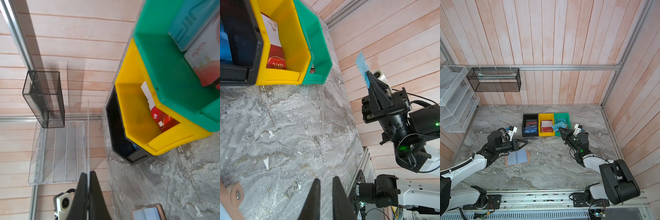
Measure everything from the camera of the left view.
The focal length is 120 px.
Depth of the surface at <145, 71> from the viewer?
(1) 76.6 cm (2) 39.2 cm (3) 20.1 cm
3
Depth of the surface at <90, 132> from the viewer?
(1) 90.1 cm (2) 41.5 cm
1
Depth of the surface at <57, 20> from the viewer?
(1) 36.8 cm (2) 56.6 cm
1
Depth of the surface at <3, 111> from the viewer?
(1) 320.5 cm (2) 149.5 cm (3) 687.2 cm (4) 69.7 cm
4
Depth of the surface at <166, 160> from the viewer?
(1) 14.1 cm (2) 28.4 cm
2
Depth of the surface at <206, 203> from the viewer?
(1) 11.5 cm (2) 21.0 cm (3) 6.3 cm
2
